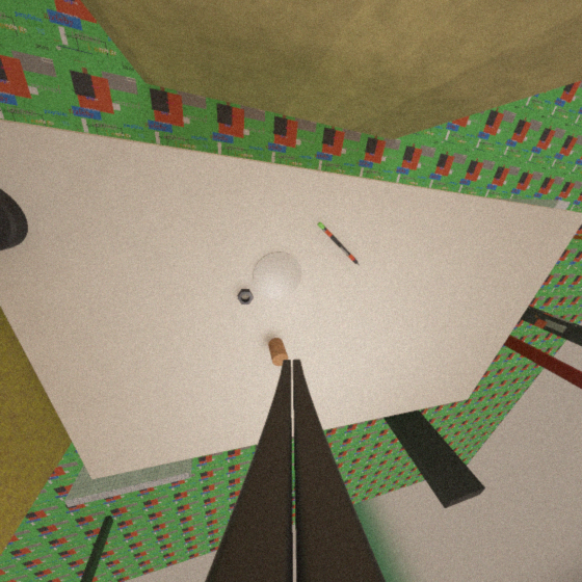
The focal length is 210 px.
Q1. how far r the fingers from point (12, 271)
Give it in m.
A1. 0.426

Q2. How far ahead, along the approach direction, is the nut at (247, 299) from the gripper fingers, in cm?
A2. 25.3

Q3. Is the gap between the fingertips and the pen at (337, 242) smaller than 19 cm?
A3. Nope

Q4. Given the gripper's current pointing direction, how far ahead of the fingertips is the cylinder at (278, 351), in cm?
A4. 23.8

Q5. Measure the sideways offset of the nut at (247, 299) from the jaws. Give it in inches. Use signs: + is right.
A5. -3.2

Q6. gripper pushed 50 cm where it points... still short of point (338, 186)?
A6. Nope

